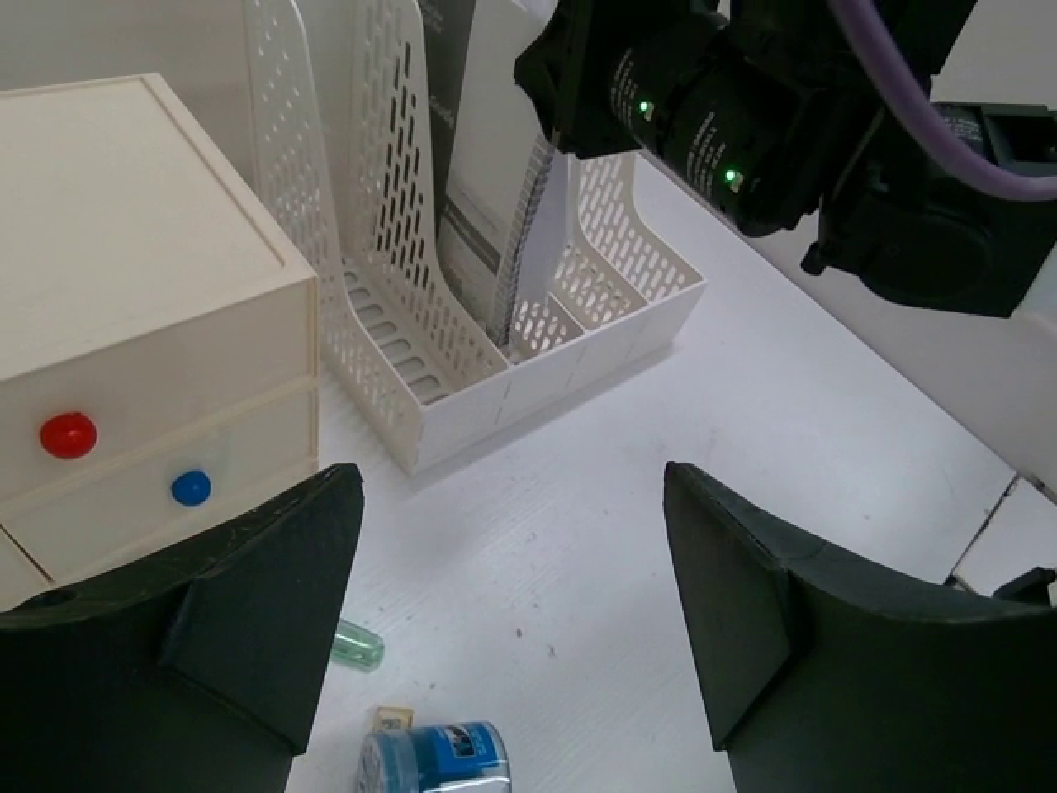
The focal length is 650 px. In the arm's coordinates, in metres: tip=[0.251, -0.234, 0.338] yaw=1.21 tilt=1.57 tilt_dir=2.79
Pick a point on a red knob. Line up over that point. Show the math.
Red knob: at (68, 436)
Spot straight below the gripper: (404, 736)
Gap right in the image ≈ -0.156 m
Gap up in the image ≈ 0.070 m
Image right, in the arm's axes = (cos(yaw), sin(yaw)) = (cos(1.21), sin(1.21)) = (0.353, 0.936)
Image up, in the arm's axes = (-sin(yaw), cos(yaw)) = (-0.936, 0.353)
Move = gap right × image right + gap up × image up = -0.156 × (0.353, 0.936) + 0.070 × (-0.936, 0.353) = (-0.121, -0.121) m
Target = tip + move = (0.251, -0.234) + (-0.121, -0.121) = (0.130, -0.355) m
Length of the move = √((-0.121)² + (-0.121)²) = 0.171 m
Lined up before the move (within 0.02 m)? 0.171 ≥ 0.02, so no
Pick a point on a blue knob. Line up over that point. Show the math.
Blue knob: at (192, 488)
Spot straight below the gripper: (404, 736)
Gap right in the image ≈ -0.129 m
Gap up in the image ≈ 0.099 m
Image right, in the arm's axes = (cos(yaw), sin(yaw)) = (cos(1.21), sin(1.21)) = (0.353, 0.936)
Image up, in the arm's axes = (-sin(yaw), cos(yaw)) = (-0.936, 0.353)
Move = gap right × image right + gap up × image up = -0.129 × (0.353, 0.936) + 0.099 × (-0.936, 0.353) = (-0.138, -0.086) m
Target = tip + move = (0.251, -0.234) + (-0.138, -0.086) = (0.113, -0.320) m
Length of the move = √((-0.138)² + (-0.086)²) = 0.163 m
Lined up before the move (within 0.02 m)? 0.163 ≥ 0.02, so no
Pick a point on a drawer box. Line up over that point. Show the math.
Drawer box: at (86, 529)
Spot straight below the gripper: (404, 736)
Gap right in the image ≈ -0.171 m
Gap up in the image ≈ 0.071 m
Image right, in the arm's axes = (cos(yaw), sin(yaw)) = (cos(1.21), sin(1.21)) = (0.353, 0.936)
Image up, in the arm's axes = (-sin(yaw), cos(yaw)) = (-0.936, 0.353)
Move = gap right × image right + gap up × image up = -0.171 × (0.353, 0.936) + 0.071 × (-0.936, 0.353) = (-0.127, -0.135) m
Target = tip + move = (0.251, -0.234) + (-0.127, -0.135) = (0.124, -0.369) m
Length of the move = √((-0.127)² + (-0.135)²) = 0.185 m
Lined up before the move (within 0.02 m)? 0.185 ≥ 0.02, so no
